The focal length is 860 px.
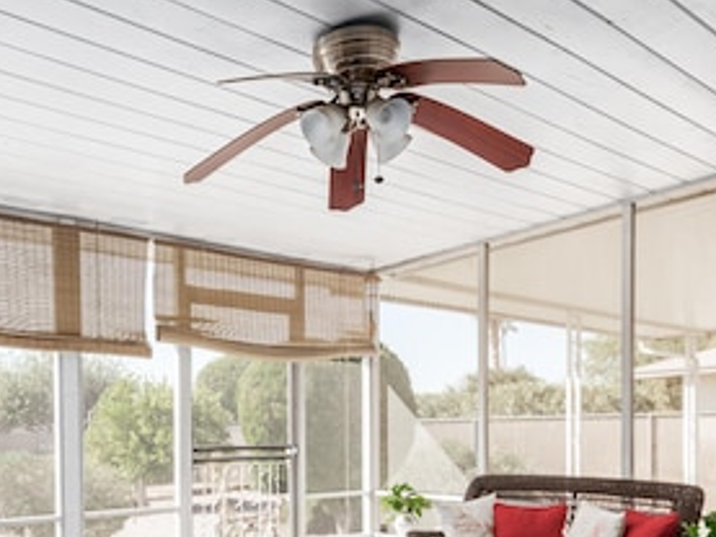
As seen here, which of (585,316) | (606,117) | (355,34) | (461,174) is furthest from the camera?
(585,316)

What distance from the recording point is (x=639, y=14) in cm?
283

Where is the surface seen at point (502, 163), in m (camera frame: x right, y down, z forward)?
(0.44, -0.31, 2.84)

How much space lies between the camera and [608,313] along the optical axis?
16.9 ft

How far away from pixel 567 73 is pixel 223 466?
3.44m

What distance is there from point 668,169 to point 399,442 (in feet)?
9.09

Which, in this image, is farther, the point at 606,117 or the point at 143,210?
the point at 143,210

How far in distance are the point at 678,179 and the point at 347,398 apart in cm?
279

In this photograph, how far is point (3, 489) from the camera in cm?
436

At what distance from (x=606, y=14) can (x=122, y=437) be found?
11.5ft

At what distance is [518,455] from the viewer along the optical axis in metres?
5.49

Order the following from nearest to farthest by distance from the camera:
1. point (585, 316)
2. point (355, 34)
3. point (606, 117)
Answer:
point (355, 34) < point (606, 117) < point (585, 316)

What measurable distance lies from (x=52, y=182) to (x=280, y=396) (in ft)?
8.03

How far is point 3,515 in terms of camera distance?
434 cm

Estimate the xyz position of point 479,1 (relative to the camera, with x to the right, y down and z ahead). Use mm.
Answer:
(338, -762, 2688)

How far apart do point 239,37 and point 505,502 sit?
333 cm

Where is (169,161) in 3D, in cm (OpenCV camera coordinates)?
(-87, -48, 396)

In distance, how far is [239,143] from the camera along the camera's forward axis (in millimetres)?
2765

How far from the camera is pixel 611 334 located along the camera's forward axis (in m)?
5.11

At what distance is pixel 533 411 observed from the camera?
545 centimetres

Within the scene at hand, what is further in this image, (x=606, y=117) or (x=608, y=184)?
(x=608, y=184)

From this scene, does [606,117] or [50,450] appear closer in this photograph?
[606,117]

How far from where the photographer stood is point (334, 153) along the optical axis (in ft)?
9.13
